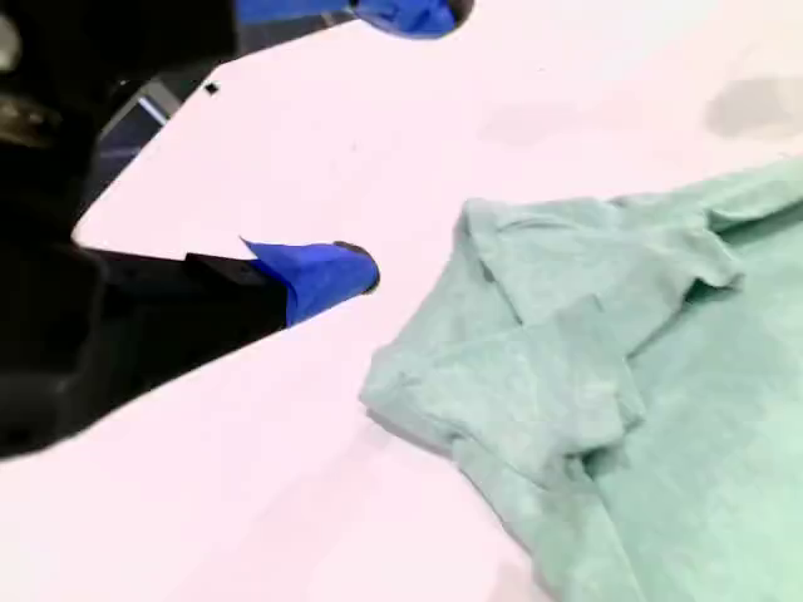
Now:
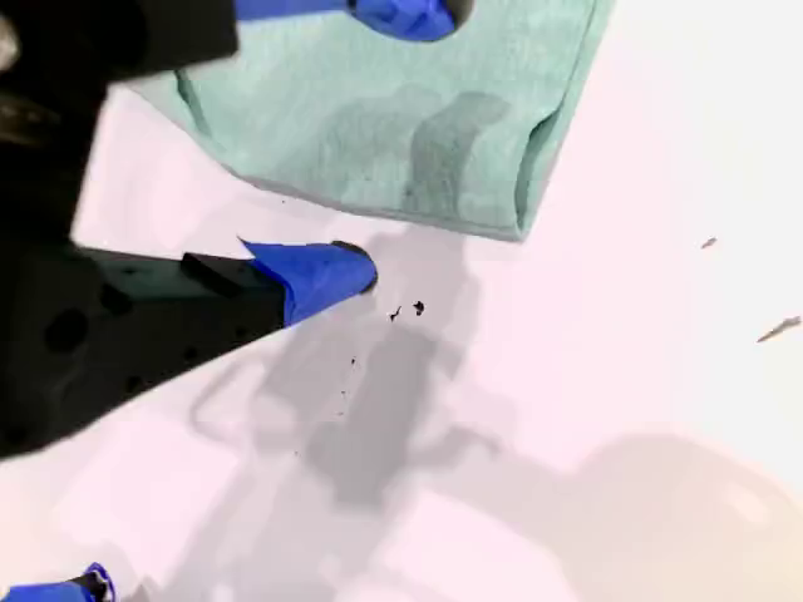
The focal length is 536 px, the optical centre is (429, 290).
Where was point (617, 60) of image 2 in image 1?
out of view
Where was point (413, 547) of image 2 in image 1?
out of view
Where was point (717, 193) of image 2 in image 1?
out of view
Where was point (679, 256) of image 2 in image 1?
out of view
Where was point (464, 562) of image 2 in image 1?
out of view
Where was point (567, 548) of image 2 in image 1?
out of view
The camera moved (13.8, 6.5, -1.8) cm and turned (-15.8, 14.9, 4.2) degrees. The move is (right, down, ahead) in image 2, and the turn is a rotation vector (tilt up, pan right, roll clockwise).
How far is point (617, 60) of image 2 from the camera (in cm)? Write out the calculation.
Match in image 1: out of view, so can't triangulate
Estimated depth ≈ 13.0 cm
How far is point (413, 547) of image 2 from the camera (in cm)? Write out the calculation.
Match in image 1: out of view, so can't triangulate
Estimated depth ≈ 13.8 cm
